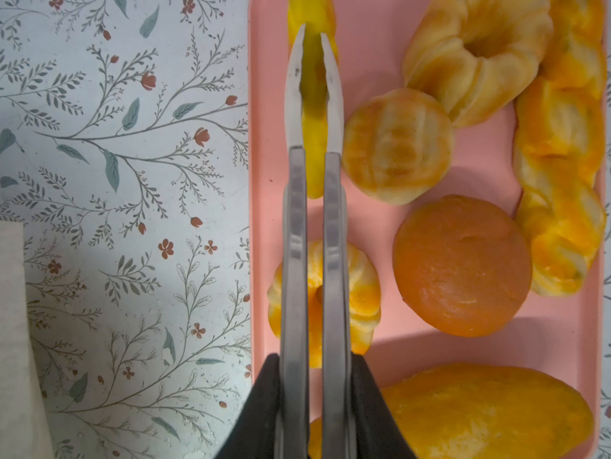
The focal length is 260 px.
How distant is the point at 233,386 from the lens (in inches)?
9.76

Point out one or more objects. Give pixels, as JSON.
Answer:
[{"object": "yellow pastry", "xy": [312, 119]}]

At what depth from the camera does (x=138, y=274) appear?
0.260m

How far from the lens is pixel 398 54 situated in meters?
0.205

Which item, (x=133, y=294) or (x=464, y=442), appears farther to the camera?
(x=133, y=294)

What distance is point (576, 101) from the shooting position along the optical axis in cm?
16.1

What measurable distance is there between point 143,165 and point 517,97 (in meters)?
0.327

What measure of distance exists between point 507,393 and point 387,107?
0.197 meters

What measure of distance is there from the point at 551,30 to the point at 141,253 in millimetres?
360

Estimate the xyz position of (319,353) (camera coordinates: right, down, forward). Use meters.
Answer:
(0.010, 0.078, 0.175)

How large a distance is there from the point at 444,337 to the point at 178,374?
24.9 cm

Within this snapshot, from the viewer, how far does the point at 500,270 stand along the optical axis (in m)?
0.161

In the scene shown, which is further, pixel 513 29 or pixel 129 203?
pixel 129 203

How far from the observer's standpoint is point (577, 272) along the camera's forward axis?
166 mm

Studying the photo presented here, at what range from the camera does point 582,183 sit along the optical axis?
164mm

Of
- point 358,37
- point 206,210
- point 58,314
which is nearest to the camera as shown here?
point 358,37

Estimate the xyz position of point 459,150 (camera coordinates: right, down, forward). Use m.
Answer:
(0.125, -0.060, 0.201)

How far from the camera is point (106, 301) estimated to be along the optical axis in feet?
0.878
